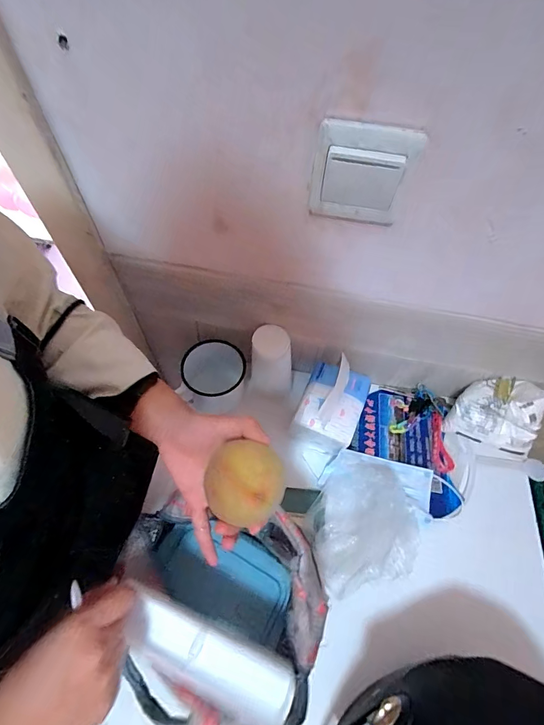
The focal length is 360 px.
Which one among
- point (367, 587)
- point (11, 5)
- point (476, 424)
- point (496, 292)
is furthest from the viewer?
point (476, 424)

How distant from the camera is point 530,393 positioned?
1.725 ft

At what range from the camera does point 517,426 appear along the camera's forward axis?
0.54 metres

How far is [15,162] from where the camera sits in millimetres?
343

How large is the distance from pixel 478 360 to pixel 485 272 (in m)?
0.18

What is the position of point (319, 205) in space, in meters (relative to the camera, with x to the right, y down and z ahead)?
(0.046, -0.153, 0.348)

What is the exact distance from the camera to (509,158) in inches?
10.98

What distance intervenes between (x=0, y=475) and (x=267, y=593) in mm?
325

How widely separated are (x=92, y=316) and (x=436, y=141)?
34.4 cm

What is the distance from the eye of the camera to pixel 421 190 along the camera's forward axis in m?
0.32

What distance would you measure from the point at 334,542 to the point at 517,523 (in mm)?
307

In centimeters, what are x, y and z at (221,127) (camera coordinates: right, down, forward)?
(-4.1, -19.3, 29.4)

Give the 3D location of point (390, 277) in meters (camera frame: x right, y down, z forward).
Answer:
(0.140, -0.101, 0.422)

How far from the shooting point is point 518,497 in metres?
0.56

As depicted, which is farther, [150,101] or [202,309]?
[202,309]

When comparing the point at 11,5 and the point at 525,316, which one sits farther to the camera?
the point at 525,316

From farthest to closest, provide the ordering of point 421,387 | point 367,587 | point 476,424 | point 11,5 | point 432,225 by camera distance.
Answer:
point 421,387, point 476,424, point 367,587, point 432,225, point 11,5

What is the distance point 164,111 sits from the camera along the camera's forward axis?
0.974 ft

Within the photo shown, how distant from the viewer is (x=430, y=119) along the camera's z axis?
26.0cm

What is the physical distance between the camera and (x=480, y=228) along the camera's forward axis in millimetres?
348

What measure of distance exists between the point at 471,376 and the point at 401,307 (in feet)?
0.67

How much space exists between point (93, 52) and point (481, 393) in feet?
1.99

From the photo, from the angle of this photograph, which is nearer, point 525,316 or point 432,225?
point 432,225
